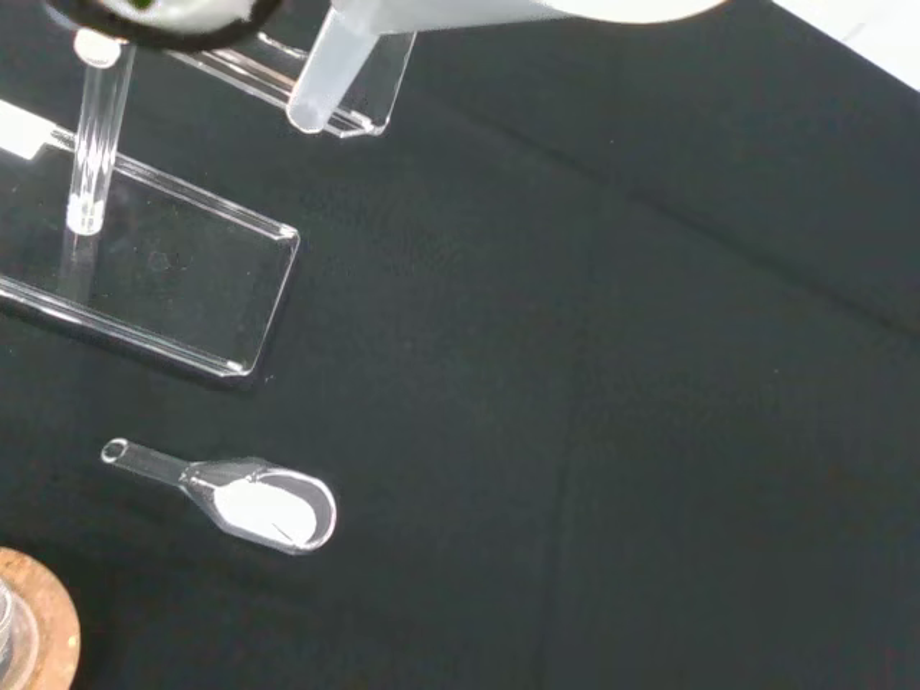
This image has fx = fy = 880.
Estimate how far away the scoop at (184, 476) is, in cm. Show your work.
Actual span ≈ 11.0 cm
Endpoints: (102, 449), (335, 527)
Span in the image = √((335 − 102)² + (527 − 449)²) = 246 px
Depth = focal length × actual span / span in the image = 880 × 11.0 / 246 = 39.3 cm
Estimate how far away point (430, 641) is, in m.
0.427
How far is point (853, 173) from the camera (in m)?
0.790
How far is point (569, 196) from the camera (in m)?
0.611
